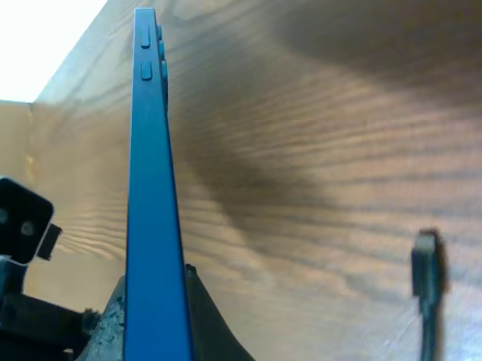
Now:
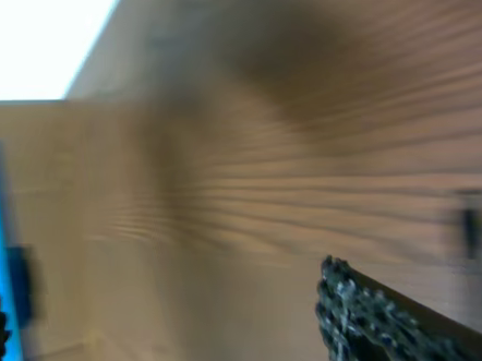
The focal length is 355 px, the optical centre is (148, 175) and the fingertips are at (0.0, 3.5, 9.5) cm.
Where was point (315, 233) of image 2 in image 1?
[275, 262]
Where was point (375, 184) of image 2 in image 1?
[337, 218]
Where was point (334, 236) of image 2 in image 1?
[293, 265]
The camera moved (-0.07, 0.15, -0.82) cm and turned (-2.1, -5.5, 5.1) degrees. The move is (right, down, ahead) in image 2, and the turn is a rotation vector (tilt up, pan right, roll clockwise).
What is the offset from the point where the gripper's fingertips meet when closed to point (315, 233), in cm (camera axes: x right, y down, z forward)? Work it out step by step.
Match in image 1: (275, 262)
Lens distortion: small
Corrected for the turn = (275, 262) rotated by (2.1, 5.5, -5.1) degrees = (321, 238)
Parallax in x = 321 - 315 = 6 px, too small to triangulate
Estimated depth ~ 23.6 cm
Right of the camera = (x - centre x) * depth / focal length = (315 - 148) * 23.6 / 355 = 11.1 cm
Down from the camera = (y - centre y) * depth / focal length = (233 - 175) * 23.6 / 355 = 3.9 cm
From the fingertips = (right, down, depth) - fingertips = (11.1, 3.9, 23.6) - (0.0, 3.5, 9.5) = (11.1, 0.4, 14.1) cm
If I closed now, would that point be between the fingertips? no
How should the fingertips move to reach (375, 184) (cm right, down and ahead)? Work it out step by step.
Match in image 1: (337, 218)
Lens distortion: small, but the shift is too small to rely on once the turn is undone
Estimated depth ~ 19.6 cm
Right of the camera ~ 12.7 cm
Down from the camera ~ 0.5 cm
From the fingertips = (right, down, depth) - fingertips = (12.7, 0.5, 19.6) - (0.0, 3.5, 9.5) = (12.7, -3.0, 10.1) cm
If I closed now, would that point be between the fingertips? no
